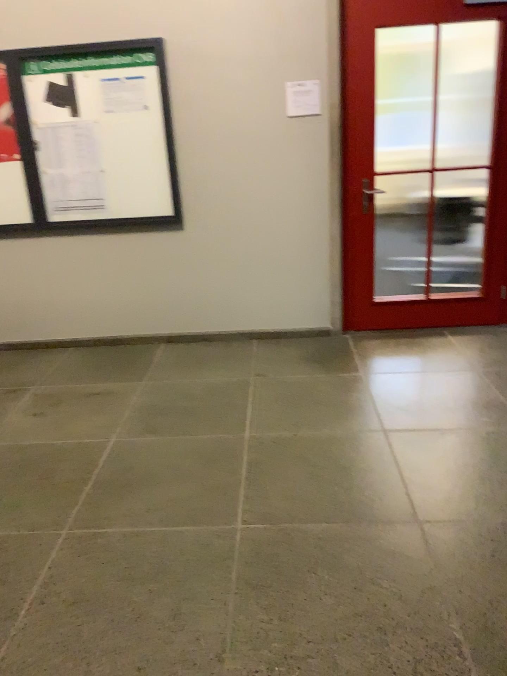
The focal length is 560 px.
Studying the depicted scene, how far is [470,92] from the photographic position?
3598mm

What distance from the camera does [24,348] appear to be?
13.6ft

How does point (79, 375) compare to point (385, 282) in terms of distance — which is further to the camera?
point (385, 282)

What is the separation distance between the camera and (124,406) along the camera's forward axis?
314cm

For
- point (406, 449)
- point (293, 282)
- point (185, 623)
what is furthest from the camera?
point (293, 282)

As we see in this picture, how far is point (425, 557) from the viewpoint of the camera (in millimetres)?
1903

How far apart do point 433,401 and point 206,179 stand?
80.3 inches

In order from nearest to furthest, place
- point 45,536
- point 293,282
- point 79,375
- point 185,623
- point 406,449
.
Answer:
point 185,623 → point 45,536 → point 406,449 → point 79,375 → point 293,282

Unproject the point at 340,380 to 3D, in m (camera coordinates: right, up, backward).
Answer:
(0.52, -0.29, -3.30)

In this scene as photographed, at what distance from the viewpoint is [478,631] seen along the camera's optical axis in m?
1.62

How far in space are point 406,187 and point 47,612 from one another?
3201 millimetres

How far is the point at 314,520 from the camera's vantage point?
2.13 metres

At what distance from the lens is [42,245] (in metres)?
3.93

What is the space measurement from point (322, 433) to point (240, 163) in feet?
6.34

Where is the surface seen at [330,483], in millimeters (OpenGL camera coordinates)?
(326, -640, -2354)

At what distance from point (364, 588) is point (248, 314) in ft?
8.18

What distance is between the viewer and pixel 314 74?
355 cm

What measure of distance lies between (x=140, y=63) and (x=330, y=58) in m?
1.20

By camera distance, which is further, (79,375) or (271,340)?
(271,340)

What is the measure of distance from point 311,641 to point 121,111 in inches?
127

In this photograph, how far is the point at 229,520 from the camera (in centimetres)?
216

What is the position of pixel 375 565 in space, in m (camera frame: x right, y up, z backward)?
(0.41, -0.79, -1.88)

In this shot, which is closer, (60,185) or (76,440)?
(76,440)
